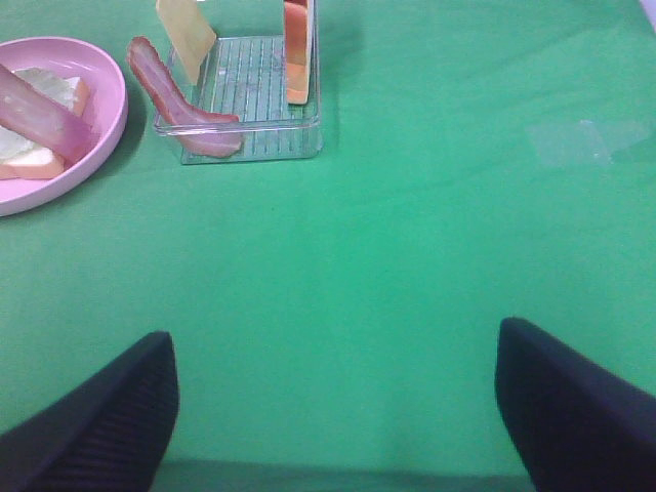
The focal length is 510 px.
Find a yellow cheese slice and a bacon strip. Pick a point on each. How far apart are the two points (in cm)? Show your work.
Yellow cheese slice: pixel (192, 36), depth ≈ 47.9 cm
Bacon strip: pixel (28, 113), depth ≈ 41.4 cm
Difference across the image ≈ 14.3 cm
Depth difference = 47.9 − 41.4 = 6.5 cm
Total distance = √(difference across the image² + depth difference²) = √(14.3² + 6.5²) = 15.7 cm
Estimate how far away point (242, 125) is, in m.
0.408
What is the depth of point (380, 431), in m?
0.310
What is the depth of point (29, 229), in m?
0.407
